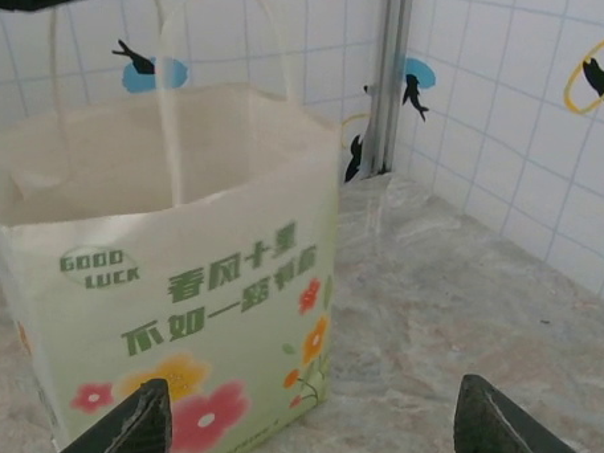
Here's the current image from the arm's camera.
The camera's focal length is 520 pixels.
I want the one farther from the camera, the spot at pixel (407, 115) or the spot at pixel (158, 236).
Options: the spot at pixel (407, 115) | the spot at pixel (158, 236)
the spot at pixel (407, 115)
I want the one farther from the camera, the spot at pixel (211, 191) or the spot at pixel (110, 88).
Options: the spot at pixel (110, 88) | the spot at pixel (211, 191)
the spot at pixel (110, 88)
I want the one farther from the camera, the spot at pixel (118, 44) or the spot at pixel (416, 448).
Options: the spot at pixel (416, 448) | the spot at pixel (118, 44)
the spot at pixel (118, 44)
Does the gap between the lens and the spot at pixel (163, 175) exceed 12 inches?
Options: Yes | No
Yes
